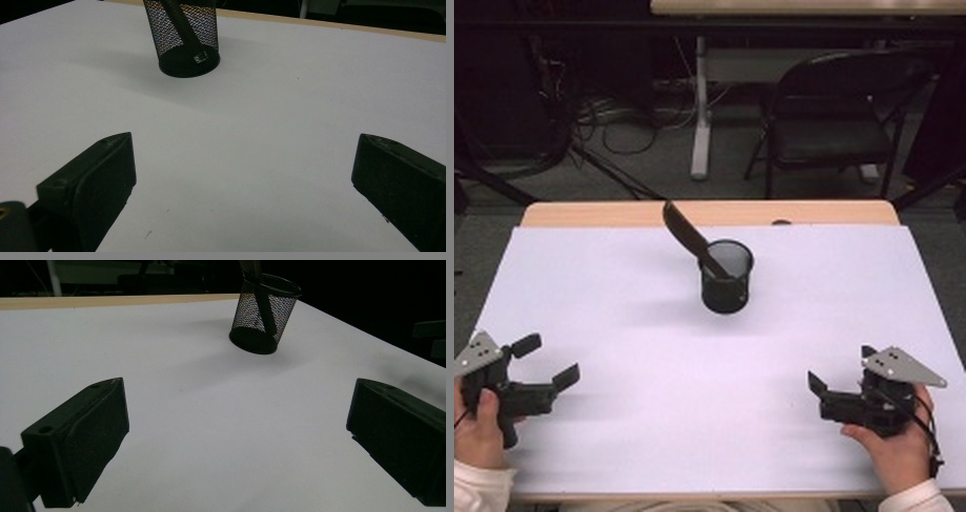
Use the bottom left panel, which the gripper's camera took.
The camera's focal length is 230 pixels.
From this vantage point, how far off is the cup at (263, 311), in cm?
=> 31.7
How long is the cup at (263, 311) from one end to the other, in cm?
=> 12.9
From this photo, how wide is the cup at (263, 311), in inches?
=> 2.9
